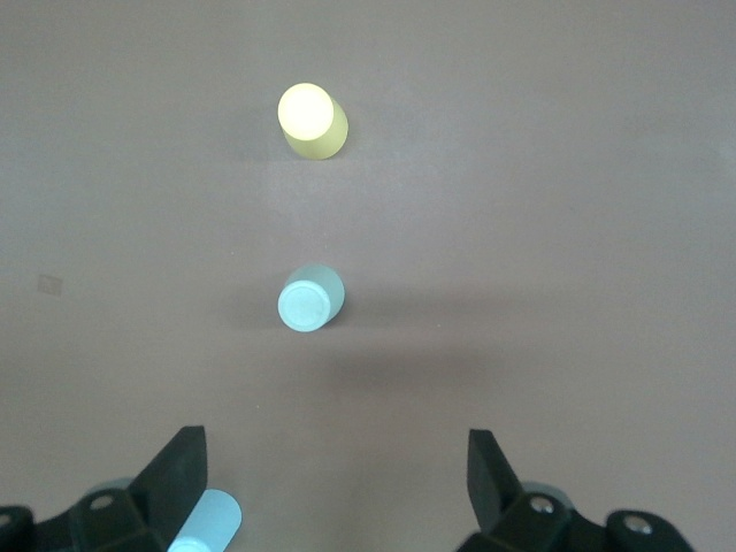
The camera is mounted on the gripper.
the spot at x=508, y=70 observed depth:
51.6 cm
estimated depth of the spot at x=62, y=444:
58.3 cm
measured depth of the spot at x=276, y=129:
52.8 cm
